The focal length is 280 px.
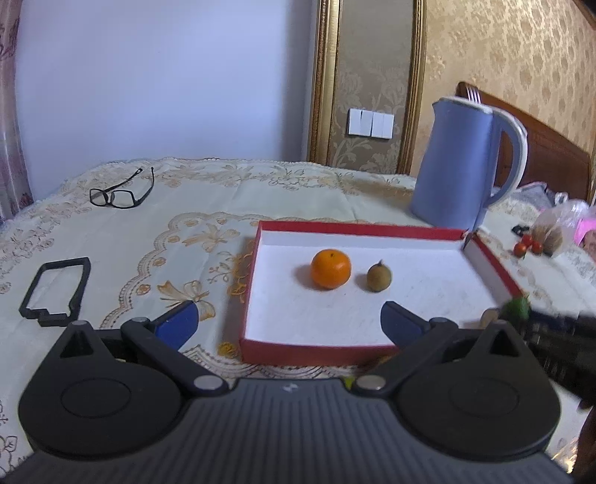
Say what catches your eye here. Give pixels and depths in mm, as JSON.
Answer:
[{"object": "blue kettle", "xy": [462, 164], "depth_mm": 388}, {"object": "avocado", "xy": [517, 308], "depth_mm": 174}, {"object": "red box", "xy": [317, 351], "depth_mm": 196}, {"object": "small brown fruit", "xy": [379, 276], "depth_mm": 289}]

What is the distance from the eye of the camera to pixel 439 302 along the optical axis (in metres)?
0.283

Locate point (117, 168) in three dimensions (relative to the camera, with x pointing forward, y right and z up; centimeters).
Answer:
(64.1, -47.2, 18.3)

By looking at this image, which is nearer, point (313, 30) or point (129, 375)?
point (129, 375)

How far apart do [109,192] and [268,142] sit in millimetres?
617

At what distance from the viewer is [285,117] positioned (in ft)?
3.063

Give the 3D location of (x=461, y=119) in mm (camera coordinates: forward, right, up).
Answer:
(365, 283, 190)

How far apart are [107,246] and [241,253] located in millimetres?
200

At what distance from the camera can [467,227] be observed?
1.413 ft

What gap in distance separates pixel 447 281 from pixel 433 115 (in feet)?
3.007

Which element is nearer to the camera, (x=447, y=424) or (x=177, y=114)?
(x=447, y=424)

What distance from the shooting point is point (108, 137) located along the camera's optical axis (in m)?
0.845

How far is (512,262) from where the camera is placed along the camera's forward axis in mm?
362

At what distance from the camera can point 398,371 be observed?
2.53 inches

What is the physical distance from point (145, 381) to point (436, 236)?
403 mm

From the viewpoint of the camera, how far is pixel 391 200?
0.537m

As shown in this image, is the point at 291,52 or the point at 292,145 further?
the point at 292,145

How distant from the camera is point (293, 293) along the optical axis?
0.950 ft
